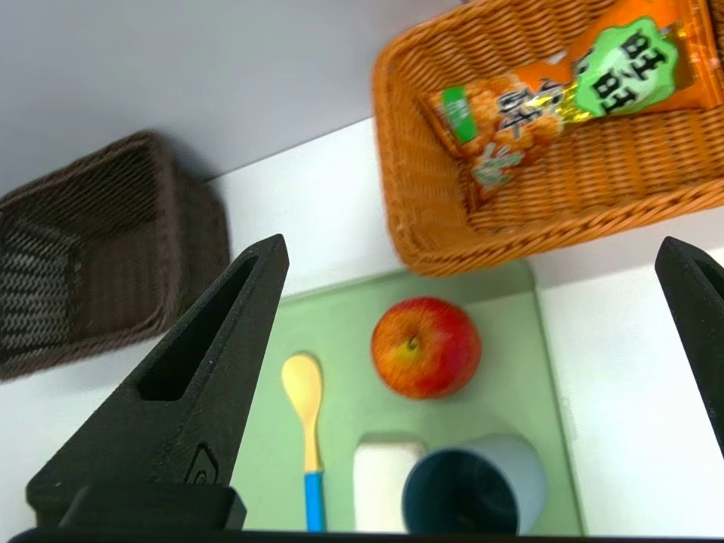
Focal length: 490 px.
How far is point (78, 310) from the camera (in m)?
0.594
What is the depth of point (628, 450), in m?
0.340
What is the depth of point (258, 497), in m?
0.451
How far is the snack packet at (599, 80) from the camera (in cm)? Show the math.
Physical size ≈ 19.6 cm
Endpoints: (445, 144), (712, 34)
Apparent size = √((712 - 445)² + (144 - 34)²) = 289 px
Depth = focal length · physical size / apparent size = 490 · 19.6 / 289 = 33.2 cm
